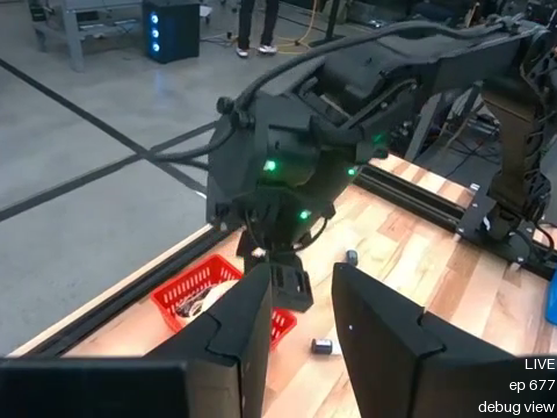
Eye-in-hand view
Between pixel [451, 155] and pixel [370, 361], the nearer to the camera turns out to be pixel [370, 361].
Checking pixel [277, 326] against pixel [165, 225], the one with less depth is pixel [277, 326].
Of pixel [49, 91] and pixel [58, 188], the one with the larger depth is pixel [49, 91].
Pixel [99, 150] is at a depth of 2.31 metres.
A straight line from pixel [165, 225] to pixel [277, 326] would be 1.50 metres long.
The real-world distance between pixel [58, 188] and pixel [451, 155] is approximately 2.46 metres.
